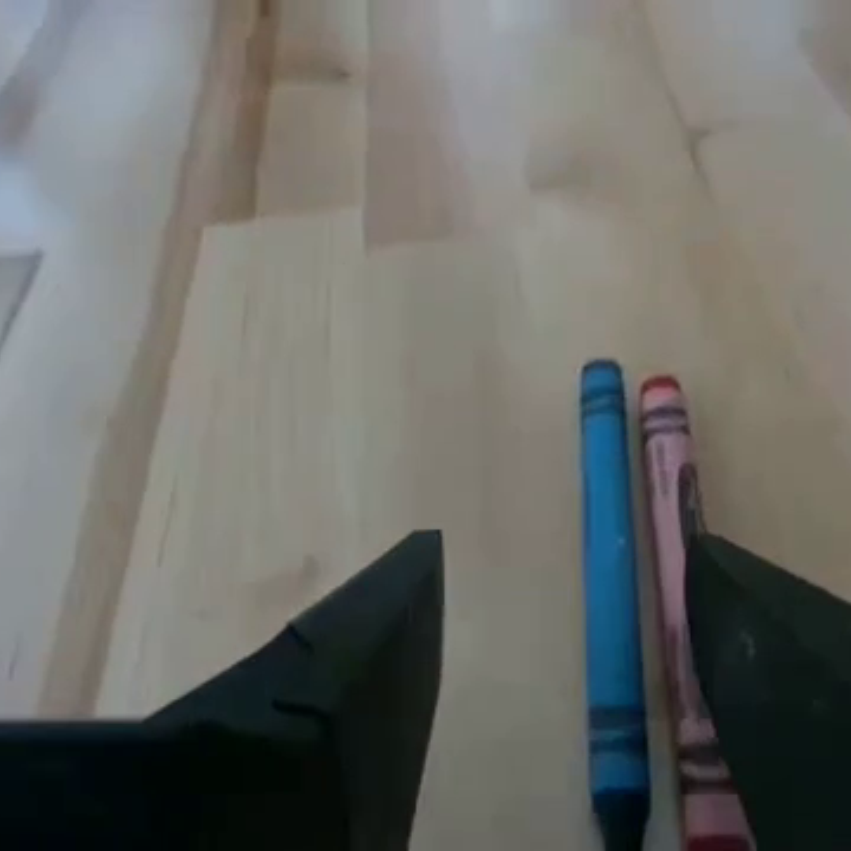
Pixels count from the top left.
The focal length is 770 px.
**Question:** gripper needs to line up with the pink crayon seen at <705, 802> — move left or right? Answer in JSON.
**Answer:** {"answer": "right"}

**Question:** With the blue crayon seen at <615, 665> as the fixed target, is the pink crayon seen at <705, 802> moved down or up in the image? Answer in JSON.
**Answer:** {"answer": "up"}

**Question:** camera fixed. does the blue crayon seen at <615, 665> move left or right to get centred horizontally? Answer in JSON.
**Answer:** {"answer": "left"}

